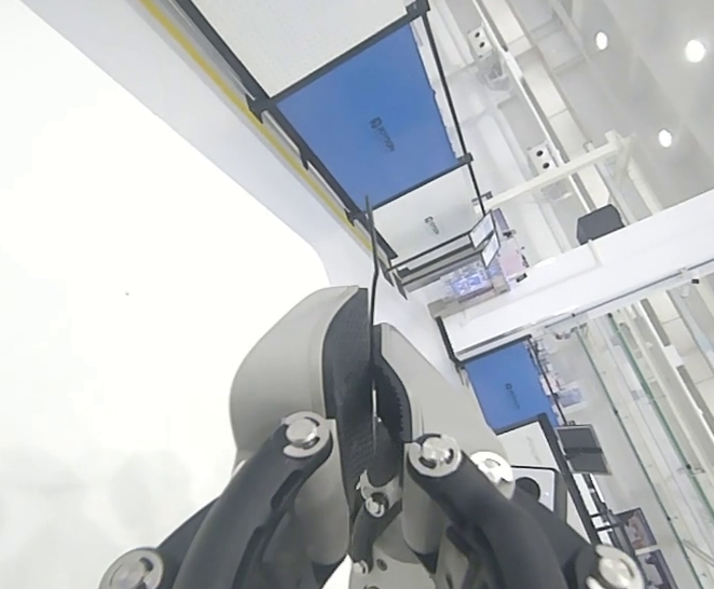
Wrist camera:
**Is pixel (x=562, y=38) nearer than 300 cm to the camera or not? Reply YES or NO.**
NO

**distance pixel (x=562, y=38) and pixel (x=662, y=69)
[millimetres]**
Just about 1560 mm.

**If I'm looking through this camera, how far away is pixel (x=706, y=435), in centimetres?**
Somewhere near 498.5 cm.

